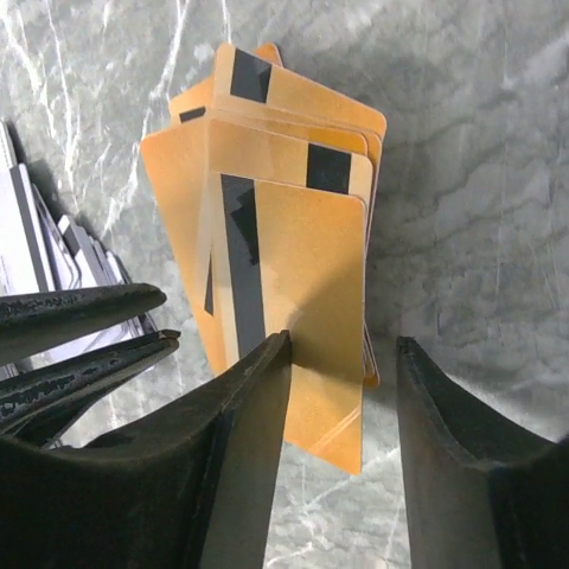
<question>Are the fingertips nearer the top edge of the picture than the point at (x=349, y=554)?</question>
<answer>yes</answer>
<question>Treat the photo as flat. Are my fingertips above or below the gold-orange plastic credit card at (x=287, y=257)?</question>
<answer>below</answer>
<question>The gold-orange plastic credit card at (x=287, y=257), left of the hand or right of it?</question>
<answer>left</answer>
